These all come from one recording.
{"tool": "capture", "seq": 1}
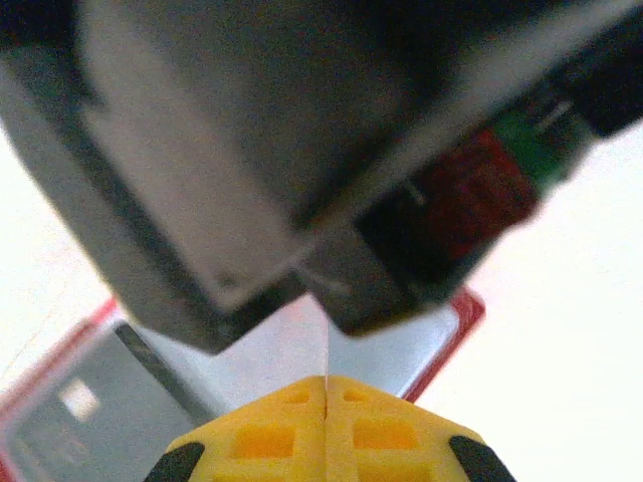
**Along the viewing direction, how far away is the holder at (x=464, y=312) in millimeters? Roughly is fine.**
161 mm

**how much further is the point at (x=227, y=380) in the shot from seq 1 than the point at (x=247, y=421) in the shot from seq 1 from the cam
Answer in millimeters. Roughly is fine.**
77 mm

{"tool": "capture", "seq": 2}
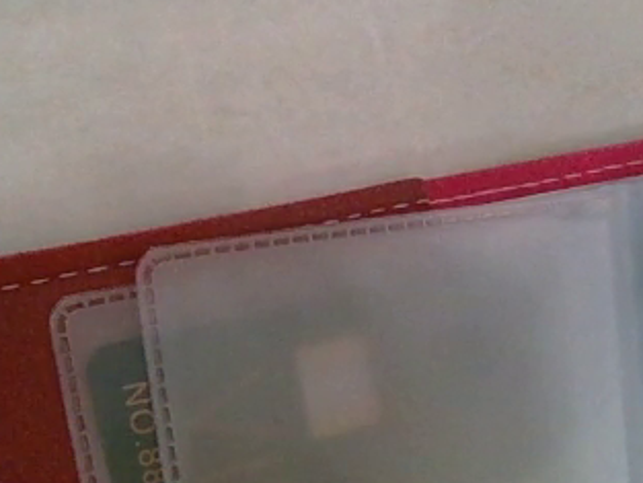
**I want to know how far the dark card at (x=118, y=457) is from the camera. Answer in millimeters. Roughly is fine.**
91 mm

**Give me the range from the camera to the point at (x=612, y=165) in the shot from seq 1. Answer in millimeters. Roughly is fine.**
173 mm

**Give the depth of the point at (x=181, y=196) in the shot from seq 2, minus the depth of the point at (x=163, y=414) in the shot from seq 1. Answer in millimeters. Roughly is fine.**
-49 mm

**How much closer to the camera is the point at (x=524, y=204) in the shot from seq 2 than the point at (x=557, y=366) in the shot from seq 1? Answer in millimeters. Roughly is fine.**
59 mm

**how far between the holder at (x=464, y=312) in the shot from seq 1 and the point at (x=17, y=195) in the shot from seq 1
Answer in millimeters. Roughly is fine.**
182 mm

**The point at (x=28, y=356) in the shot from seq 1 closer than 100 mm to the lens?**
no

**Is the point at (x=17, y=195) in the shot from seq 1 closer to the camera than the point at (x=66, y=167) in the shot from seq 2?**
no

